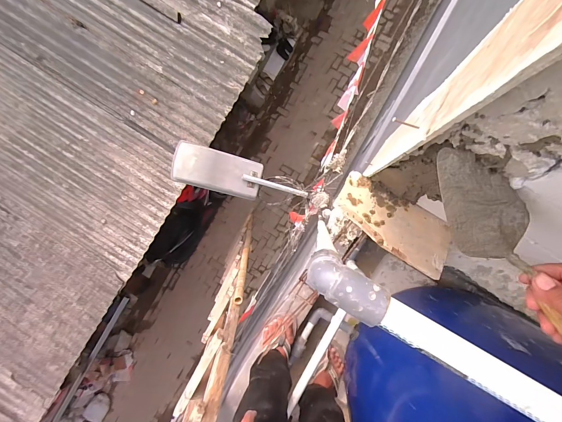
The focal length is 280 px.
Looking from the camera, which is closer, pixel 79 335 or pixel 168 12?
pixel 168 12

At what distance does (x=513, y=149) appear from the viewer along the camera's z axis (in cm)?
30.5

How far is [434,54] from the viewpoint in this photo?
169.5cm

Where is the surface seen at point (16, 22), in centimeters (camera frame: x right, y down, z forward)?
(-159.0, -113.2, 169.8)

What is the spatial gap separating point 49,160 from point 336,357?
208.2 centimetres

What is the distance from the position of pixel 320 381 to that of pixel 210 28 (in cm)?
198.5

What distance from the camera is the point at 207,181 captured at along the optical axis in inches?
37.80

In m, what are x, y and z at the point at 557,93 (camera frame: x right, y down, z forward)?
(0.207, -0.088, 0.211)

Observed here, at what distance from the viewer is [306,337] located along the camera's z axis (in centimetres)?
102.7

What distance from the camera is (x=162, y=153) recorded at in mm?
1882

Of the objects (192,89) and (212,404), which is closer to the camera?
(212,404)

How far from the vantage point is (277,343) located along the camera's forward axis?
0.93 meters

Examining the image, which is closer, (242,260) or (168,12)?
(168,12)

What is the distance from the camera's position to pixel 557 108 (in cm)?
22.2

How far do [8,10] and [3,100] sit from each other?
0.52 metres

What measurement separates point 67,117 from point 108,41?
1.798ft

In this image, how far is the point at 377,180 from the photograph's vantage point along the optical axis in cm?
81.4

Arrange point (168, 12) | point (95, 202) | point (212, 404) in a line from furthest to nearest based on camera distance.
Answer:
point (95, 202), point (168, 12), point (212, 404)

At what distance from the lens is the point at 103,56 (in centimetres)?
176.6

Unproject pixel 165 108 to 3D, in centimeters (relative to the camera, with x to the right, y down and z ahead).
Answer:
(-74.1, -65.6, 181.4)

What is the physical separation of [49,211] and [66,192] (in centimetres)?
17.4

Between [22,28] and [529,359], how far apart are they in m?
2.73

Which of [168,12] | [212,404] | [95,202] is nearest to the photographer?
[212,404]
